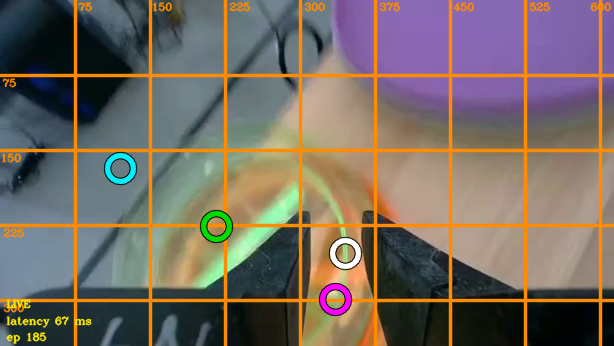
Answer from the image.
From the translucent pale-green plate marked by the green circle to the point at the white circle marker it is 84 mm.
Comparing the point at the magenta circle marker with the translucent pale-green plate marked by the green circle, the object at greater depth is the translucent pale-green plate marked by the green circle.
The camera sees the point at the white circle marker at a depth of 164 mm.
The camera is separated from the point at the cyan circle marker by 1638 mm.
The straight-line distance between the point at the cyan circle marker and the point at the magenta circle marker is 1799 mm.
